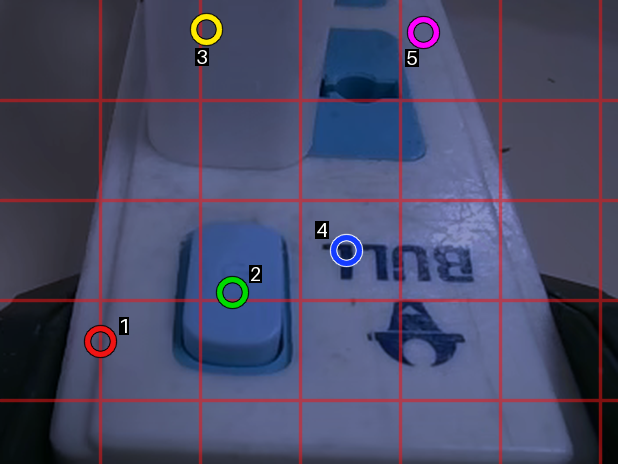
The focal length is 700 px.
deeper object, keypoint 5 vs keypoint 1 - keypoint 5
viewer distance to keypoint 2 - 7.6 centimeters
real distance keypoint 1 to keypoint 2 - 1.5 centimeters
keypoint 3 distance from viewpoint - 8.1 centimeters
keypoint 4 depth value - 8.7 centimeters
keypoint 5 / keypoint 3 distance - 5.4 centimeters
